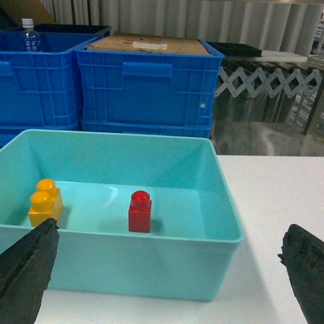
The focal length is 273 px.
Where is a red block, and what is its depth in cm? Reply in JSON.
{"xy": [140, 211], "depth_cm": 36.3}
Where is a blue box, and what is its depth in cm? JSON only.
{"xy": [129, 259], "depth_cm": 26.0}
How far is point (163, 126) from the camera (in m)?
0.633
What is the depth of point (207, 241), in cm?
23.9
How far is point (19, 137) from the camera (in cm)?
42.4
